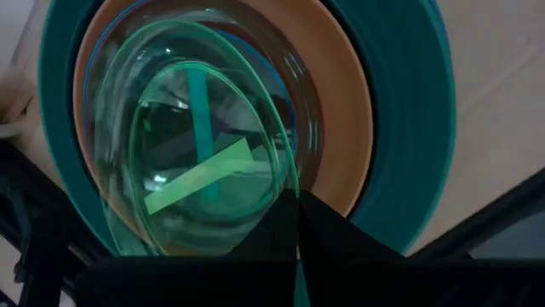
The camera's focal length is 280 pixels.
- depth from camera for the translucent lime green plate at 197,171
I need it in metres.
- 0.169 m
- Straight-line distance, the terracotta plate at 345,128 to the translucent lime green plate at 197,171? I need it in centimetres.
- 9.1 cm
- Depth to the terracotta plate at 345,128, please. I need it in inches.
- 6.0 in
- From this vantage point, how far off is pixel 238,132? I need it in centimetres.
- 16.1 cm
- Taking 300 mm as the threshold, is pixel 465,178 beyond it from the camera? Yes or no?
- No
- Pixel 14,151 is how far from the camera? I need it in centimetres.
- 24.5 cm
